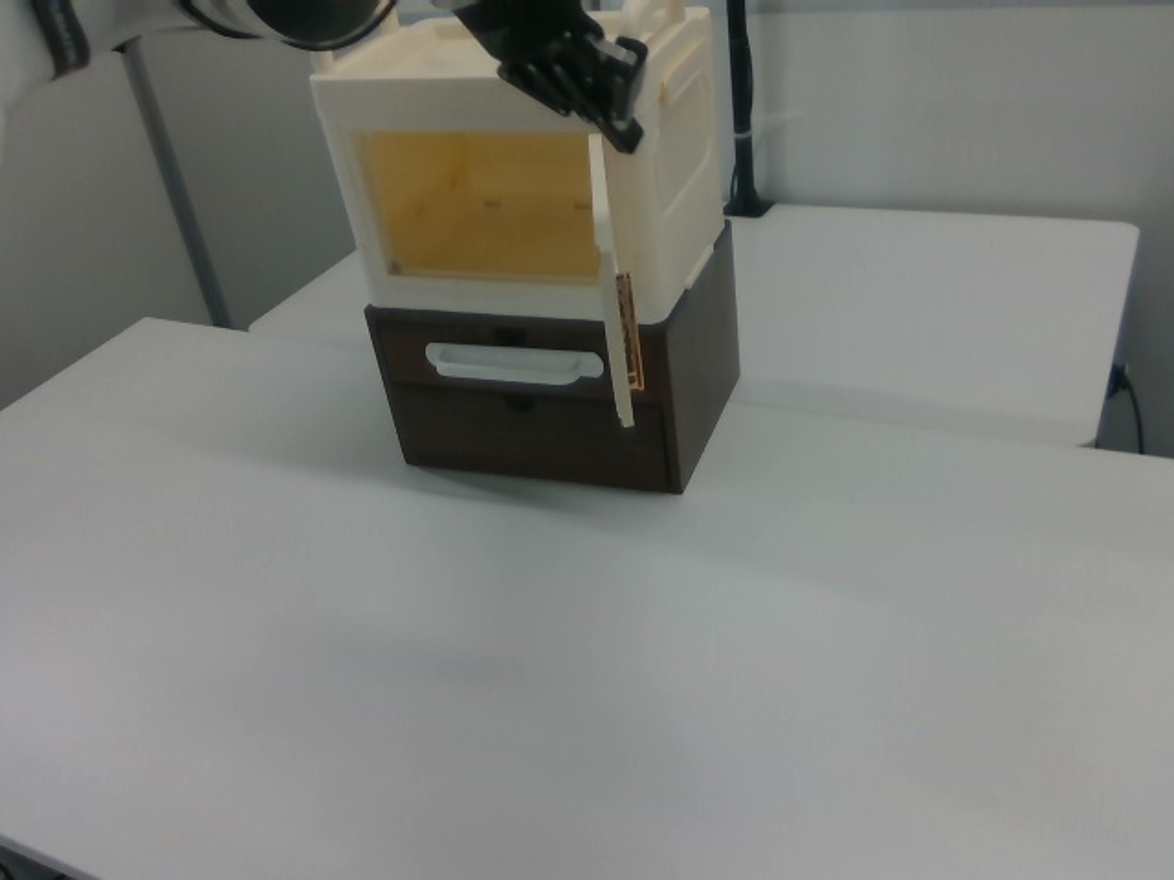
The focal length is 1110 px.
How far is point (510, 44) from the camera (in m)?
0.696
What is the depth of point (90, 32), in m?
0.612
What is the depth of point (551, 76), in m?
0.754
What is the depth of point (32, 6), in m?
0.585
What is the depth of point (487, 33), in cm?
69.3
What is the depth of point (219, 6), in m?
0.591
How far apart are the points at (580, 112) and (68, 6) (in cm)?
33.2
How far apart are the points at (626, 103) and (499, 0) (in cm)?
11.3
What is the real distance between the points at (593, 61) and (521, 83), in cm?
8.6
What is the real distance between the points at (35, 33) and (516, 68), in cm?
31.4
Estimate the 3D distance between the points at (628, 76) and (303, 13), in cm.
22.3
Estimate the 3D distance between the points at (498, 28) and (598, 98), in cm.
10.0
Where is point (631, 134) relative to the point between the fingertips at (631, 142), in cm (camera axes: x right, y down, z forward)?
-0.1, 0.1, -2.2
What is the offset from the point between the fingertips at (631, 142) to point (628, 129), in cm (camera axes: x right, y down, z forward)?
-0.4, -0.2, -2.6
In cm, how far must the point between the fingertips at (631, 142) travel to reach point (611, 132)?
2.7
